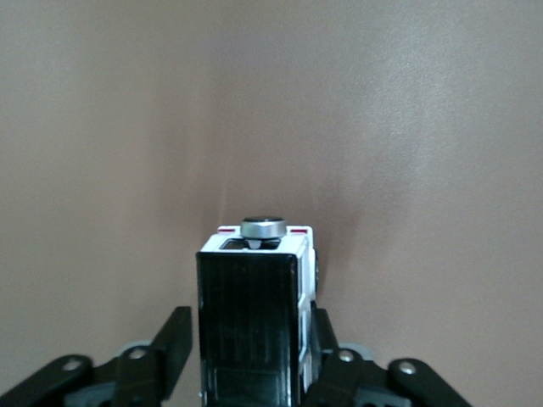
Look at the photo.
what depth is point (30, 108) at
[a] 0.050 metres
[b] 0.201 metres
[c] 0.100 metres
b
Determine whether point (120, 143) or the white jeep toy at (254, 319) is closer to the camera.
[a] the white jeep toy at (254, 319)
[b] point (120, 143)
a
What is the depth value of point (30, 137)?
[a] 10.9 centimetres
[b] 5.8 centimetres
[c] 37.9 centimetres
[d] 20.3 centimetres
d
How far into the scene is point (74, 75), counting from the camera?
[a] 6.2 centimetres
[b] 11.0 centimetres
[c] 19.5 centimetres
c
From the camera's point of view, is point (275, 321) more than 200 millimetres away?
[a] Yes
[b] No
b
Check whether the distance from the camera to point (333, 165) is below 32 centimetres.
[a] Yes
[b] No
a
